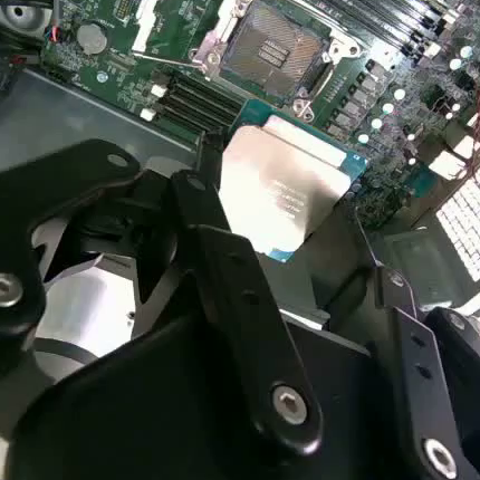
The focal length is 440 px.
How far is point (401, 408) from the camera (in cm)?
7.5
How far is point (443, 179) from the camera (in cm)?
34.2
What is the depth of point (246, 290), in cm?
8.2
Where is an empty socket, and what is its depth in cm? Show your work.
Pixel: (275, 50)
Endpoints: (236, 33), (309, 72)
Apparent size = √((309 − 236)² + (72 − 33)²) = 83 px
Actual size ≈ 5.7 cm
Depth = focal length × actual size / apparent size = 440 × 5.7 / 83 = 30.2 cm
